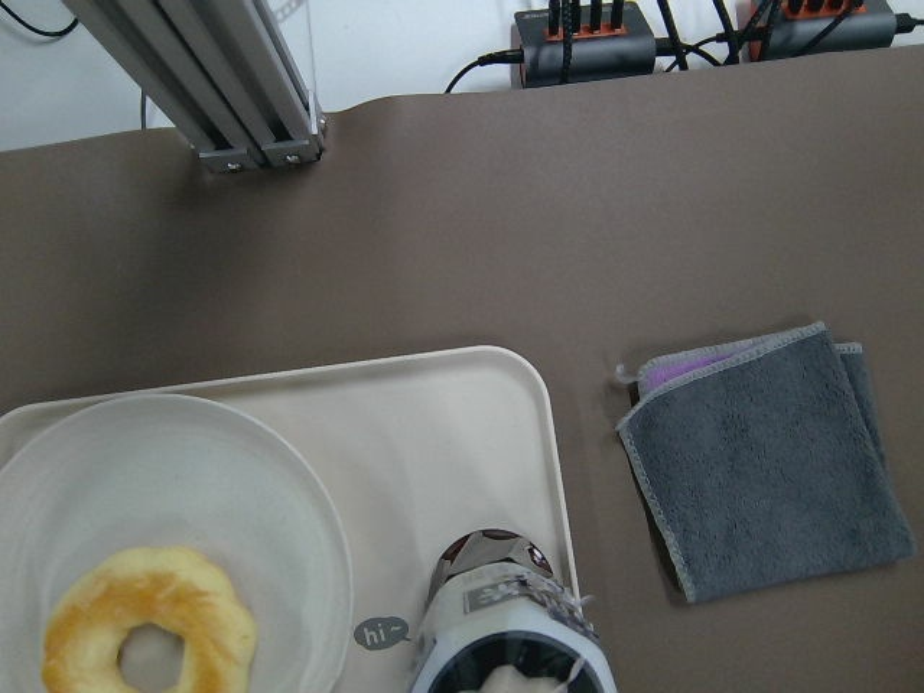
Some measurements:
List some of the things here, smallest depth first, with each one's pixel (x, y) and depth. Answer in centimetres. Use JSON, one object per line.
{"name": "gray cloth", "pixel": [757, 462], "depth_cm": 35.2}
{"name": "white plate", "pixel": [110, 477], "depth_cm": 35.5}
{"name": "beige tray", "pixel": [416, 454], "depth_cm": 36.1}
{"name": "black USB hub", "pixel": [609, 45], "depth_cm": 44.3}
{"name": "black USB hub", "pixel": [874, 25], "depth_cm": 44.9}

